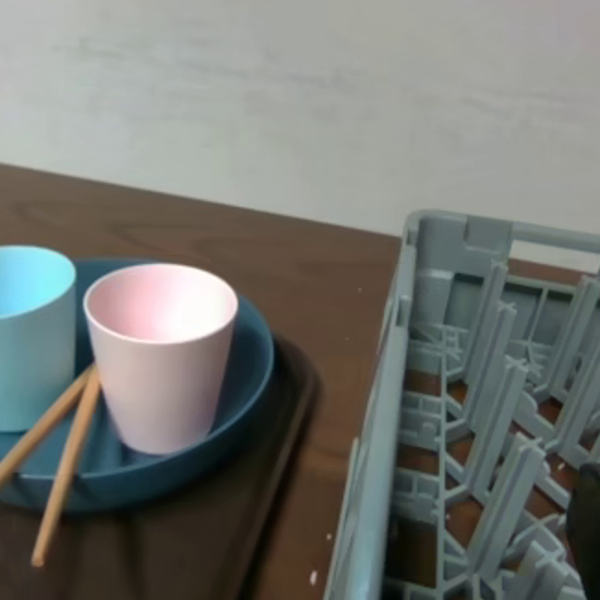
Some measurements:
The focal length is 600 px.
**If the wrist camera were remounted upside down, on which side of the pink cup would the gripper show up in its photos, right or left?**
left

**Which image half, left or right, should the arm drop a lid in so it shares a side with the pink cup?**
left

